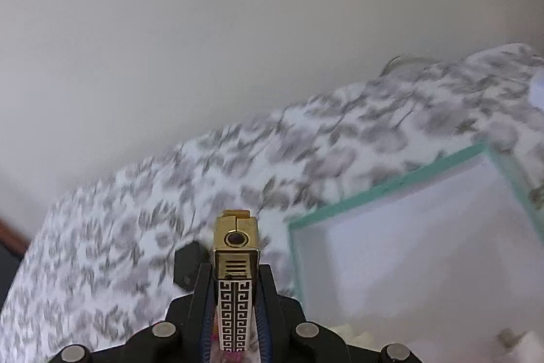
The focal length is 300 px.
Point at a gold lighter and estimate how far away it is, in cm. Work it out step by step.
Position in the image: (235, 245)
Opposite edges: (215, 280), (255, 280)
Size in pixels = 255 - 215 = 40 px
Real size ≈ 1.4 cm
Depth = focal length × real size / size in pixels = 300 × 1.4 / 40 = 10.5 cm
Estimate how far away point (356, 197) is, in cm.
27.4
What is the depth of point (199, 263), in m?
0.333
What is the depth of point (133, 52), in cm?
48.3
